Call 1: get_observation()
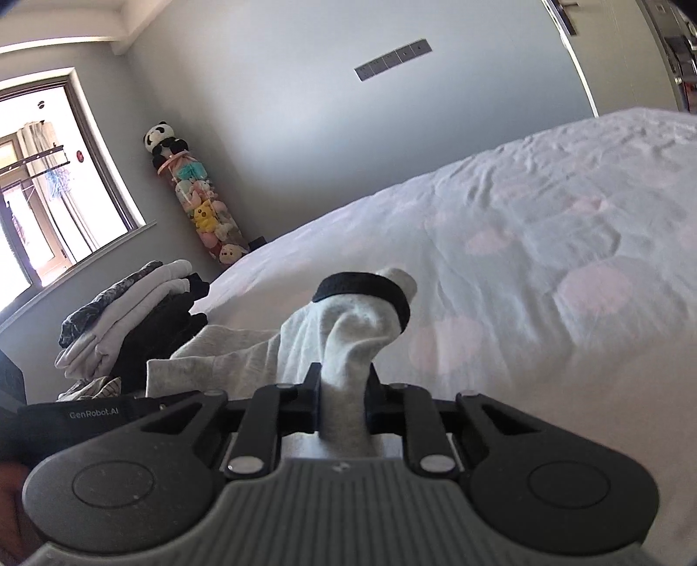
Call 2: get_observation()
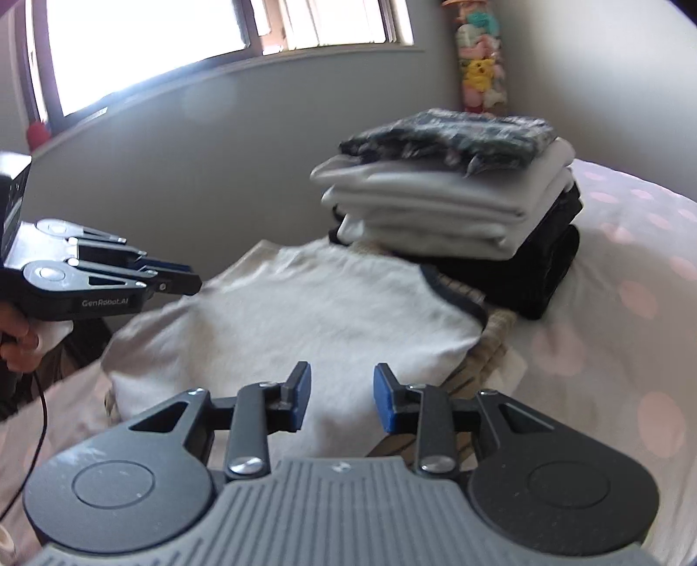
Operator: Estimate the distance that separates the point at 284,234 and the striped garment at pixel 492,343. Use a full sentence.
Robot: The distance from the point at 284,234 to the striped garment at pixel 492,343 is 1250 millimetres.
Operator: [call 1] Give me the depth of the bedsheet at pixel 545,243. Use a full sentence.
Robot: From where the picture was taken, the bedsheet at pixel 545,243 is about 324 millimetres away.
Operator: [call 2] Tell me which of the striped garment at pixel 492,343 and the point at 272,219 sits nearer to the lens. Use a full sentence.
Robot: Depth-wise, of the striped garment at pixel 492,343 and the point at 272,219, the nearer is the striped garment at pixel 492,343.
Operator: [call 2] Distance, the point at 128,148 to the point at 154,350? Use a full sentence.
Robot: The real-world distance between the point at 128,148 and the point at 154,350 is approximately 1027 millimetres.
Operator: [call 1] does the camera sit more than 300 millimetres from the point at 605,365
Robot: no
